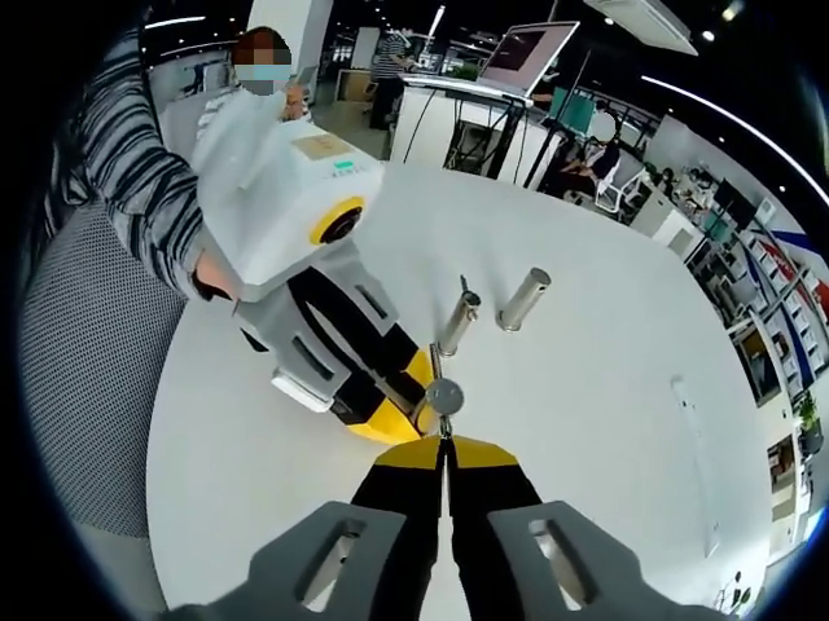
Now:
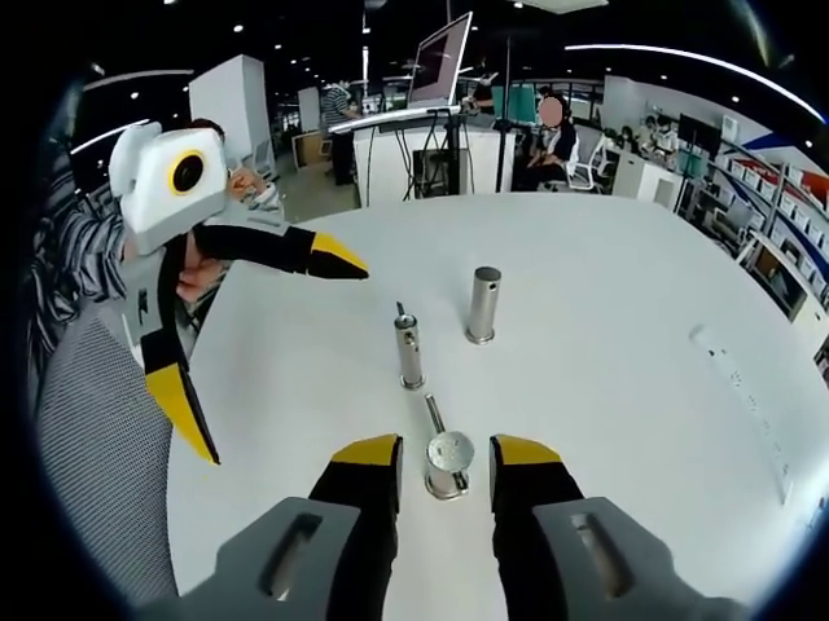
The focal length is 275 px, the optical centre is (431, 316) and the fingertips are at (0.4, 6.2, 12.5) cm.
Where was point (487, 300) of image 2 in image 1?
[531, 298]
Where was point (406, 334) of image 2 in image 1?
[470, 309]
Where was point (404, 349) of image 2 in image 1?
[459, 321]
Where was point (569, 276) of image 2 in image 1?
[588, 295]
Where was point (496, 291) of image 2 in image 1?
[541, 293]
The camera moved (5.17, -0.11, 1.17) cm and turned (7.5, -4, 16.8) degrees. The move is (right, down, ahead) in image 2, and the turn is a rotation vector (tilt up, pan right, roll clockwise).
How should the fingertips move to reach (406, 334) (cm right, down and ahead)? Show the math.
Match in image 1: (470, 309)
Lens distortion: small
Corrected for the turn = (470, 309) rotated by (-7.5, 4, -16.8) degrees = (491, 331)
Parallax in x = 491 - 406 = 85 px
Pixels from centre = 491 - 431 = 60 px
Depth = (focal length * move right - pixels from centre * move ahead) / parallax = (275 * 5.17 - 60 * 1.17) / 85 = (1421.75 - 70.2) / 85 = 1351.55 / 85 = 15.9 cm
Right of the camera = (x - centre x) * depth / focal length = (406 - 431) * 15.9 / 275 = -1.4 cm
Down from the camera = (y - centre y) * depth / focal length = (334 - 316) * 15.9 / 275 = 1.0 cm
Offset = (right, down, depth) - fingertips = (-1.4, 1.0, 15.9) - (0.4, 6.2, 12.5) = (-1.8, -5.2, 3.4) cm
Would closing now pinch that exact spot? no
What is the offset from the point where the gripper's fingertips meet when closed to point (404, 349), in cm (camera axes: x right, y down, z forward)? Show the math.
Match in image 1: (459, 321)
Lens distortion: small
Corrected for the turn = (459, 321) rotated by (-7.5, 4, -16.8) degrees = (484, 346)
Parallax in x = 484 - 404 = 80 px
Pixels from centre = 484 - 431 = 53 px
Depth = (focal length * move right - pixels from centre * move ahead) / parallax = (275 * 5.17 - 53 * 1.17) / 80 = (1421.75 - 62.01) / 80 = 1359.74 / 80 = 17.0 cm
Right of the camera = (x - centre x) * depth / focal length = (404 - 431) * 17.0 / 275 = -1.7 cm
Down from the camera = (y - centre y) * depth / focal length = (349 - 316) * 17.0 / 275 = 2.0 cm
Offset = (right, down, depth) - fingertips = (-1.7, 2.0, 17.0) - (0.4, 6.2, 12.5) = (-2.1, -4.2, 4.5) cm
Would closing now pinch that exact spot? no
